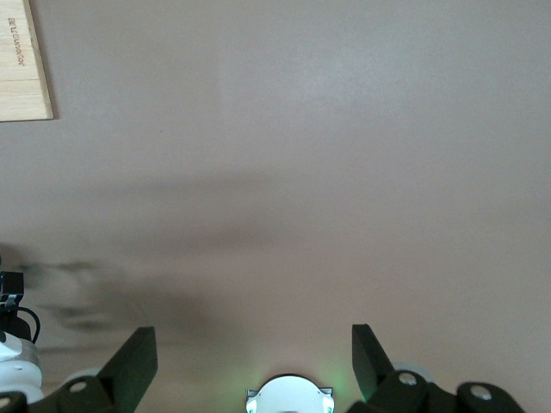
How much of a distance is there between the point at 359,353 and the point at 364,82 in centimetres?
50.8

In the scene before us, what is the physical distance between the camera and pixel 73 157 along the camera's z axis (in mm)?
590

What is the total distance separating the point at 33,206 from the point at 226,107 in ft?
1.341

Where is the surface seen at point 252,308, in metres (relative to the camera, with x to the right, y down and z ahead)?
(-0.050, 0.201, 0.664)

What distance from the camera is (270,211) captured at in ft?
2.008

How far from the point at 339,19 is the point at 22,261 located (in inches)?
28.78

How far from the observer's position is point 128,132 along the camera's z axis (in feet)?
1.897

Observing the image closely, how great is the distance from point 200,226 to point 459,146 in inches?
19.06

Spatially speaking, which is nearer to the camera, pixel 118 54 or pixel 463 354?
pixel 118 54

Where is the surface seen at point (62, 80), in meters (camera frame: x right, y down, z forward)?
(-0.363, -0.215, 0.557)

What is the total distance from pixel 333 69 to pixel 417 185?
0.822 ft

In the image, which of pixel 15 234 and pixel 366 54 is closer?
pixel 366 54

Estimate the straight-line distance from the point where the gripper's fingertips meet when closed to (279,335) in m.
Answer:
0.554

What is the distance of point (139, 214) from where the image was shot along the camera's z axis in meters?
0.616

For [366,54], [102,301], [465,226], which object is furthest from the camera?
[102,301]

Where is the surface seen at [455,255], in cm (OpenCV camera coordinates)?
(33.9, 9.2, 62.9)

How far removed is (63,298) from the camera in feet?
2.177

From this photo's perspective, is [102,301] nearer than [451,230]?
No

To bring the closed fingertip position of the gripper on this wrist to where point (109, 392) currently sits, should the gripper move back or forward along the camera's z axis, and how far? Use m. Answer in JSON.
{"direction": "back", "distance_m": 0.053}

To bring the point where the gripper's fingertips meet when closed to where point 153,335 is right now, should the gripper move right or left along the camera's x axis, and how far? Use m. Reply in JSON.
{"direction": "left", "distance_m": 0.046}

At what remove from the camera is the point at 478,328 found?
2.195ft

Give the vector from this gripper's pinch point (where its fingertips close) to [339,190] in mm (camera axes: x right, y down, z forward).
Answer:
(122, -91, 436)

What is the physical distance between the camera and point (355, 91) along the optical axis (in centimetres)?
55.6

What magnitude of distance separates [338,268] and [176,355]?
15.24 inches

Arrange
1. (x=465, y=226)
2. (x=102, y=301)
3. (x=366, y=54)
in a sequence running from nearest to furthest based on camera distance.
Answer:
1. (x=366, y=54)
2. (x=465, y=226)
3. (x=102, y=301)

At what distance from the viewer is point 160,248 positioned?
633 mm

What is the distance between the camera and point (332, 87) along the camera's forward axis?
555 mm
